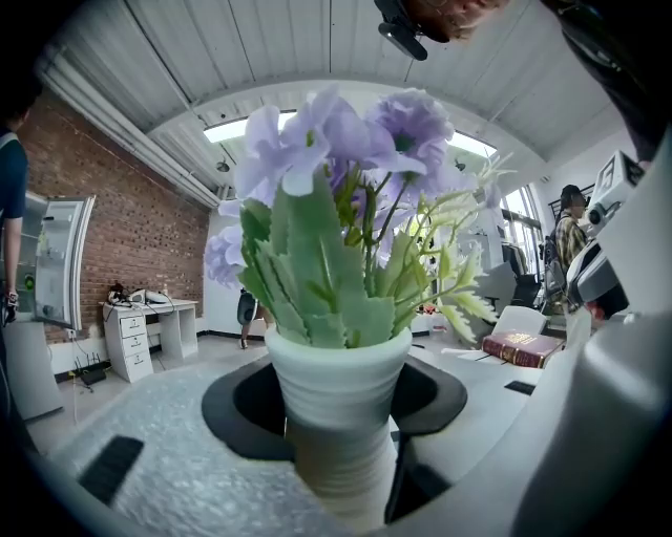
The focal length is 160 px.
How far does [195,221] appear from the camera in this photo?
230.4 cm

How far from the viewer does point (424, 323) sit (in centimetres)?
263.1

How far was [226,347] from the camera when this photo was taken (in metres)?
2.031

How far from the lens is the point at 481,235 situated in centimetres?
247.2

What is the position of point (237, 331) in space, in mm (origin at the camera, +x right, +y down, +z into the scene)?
(-1810, 1201, 2507)

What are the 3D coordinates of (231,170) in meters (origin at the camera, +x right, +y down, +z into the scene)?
(-1.827, -1.675, 2.206)

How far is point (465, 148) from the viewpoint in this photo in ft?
4.318

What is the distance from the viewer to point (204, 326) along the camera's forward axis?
2415mm

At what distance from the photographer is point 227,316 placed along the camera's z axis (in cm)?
253.0

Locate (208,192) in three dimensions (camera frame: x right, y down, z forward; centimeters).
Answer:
(-218.8, -126.9, 212.2)

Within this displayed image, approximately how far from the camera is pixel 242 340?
7.128ft

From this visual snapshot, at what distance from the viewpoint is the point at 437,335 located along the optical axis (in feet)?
7.902

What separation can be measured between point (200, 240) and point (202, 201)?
750 millimetres
